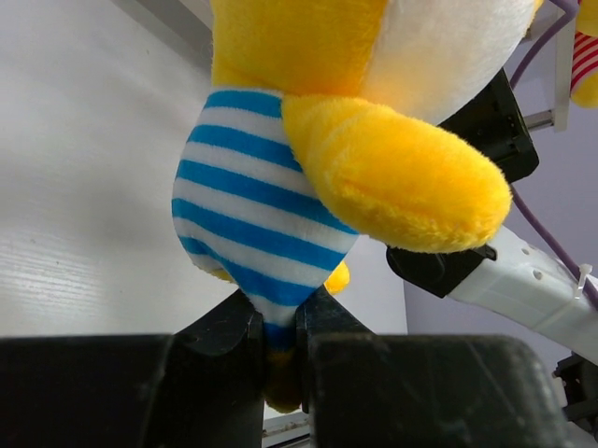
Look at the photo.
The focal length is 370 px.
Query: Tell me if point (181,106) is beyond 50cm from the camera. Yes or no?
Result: No.
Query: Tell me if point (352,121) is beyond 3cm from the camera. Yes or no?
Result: Yes.
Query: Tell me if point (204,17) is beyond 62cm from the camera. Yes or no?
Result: No.
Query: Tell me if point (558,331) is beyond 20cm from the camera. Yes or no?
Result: Yes.
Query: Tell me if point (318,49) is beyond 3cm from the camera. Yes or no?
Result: Yes.
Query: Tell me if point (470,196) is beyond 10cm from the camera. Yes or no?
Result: No.
